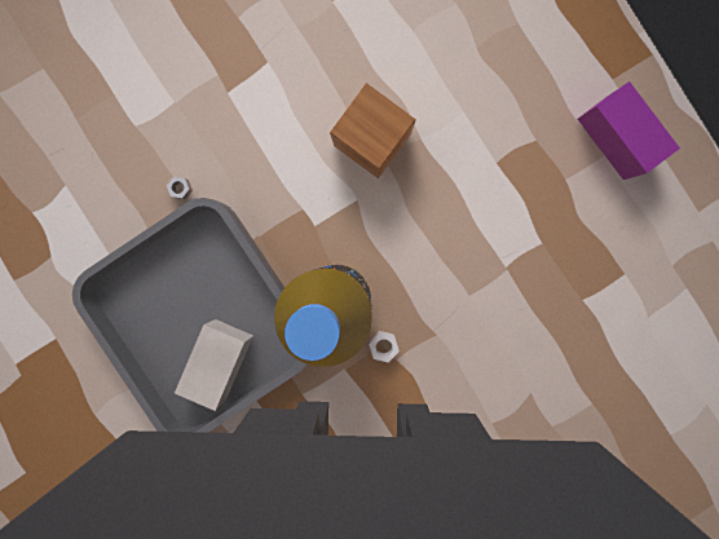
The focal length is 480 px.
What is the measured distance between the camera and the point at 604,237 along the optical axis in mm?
467

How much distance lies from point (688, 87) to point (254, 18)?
21.36 inches

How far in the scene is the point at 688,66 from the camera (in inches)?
22.95

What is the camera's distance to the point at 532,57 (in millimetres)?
463

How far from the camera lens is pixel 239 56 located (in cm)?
46.8

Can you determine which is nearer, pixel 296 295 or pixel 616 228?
pixel 296 295

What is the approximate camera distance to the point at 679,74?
0.602 m

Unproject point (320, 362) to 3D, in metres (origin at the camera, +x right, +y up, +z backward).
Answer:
(-0.026, -0.062, -0.320)

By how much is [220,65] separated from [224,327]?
0.257 m

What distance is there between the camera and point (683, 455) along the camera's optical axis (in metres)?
0.473

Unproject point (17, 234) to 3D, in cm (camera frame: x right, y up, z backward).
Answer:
(-34.0, 3.5, -47.9)

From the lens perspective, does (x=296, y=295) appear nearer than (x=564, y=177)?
Yes

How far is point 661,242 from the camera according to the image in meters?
0.466

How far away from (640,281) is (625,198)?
0.083 m

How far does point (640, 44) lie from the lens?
460 millimetres

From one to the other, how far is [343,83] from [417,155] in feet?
0.334
